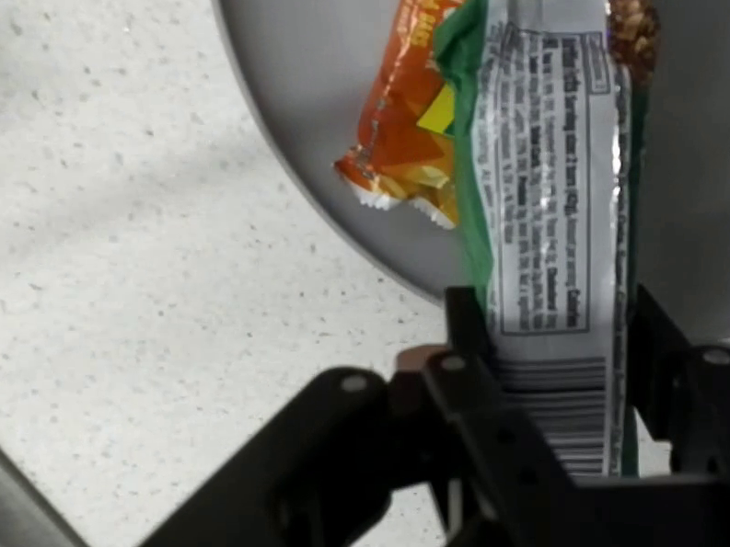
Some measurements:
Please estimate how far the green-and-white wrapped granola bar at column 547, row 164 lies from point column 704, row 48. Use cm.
It's about 10.0 cm.
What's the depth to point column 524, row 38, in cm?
The depth is 13.5 cm.
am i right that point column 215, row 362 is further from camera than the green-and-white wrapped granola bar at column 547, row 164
yes
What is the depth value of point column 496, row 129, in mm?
The depth is 136 mm.
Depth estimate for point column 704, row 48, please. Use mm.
195 mm, roughly.
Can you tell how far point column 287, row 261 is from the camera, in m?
0.243 m from the camera.
